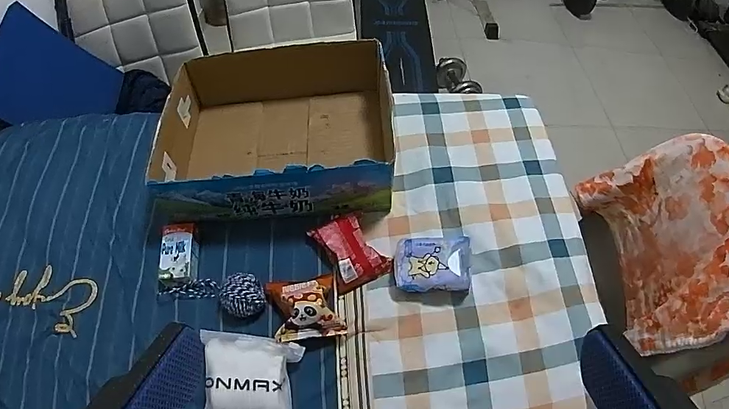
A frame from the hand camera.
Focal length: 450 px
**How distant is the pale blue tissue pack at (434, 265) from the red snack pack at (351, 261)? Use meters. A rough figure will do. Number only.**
0.10

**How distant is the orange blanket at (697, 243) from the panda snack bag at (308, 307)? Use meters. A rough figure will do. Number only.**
0.59

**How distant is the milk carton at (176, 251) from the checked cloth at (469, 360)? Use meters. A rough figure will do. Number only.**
0.41

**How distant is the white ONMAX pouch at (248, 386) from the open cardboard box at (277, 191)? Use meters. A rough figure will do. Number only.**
0.24

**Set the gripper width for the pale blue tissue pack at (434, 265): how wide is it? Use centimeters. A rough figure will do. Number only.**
9

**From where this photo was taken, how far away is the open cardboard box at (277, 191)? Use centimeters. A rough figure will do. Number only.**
56

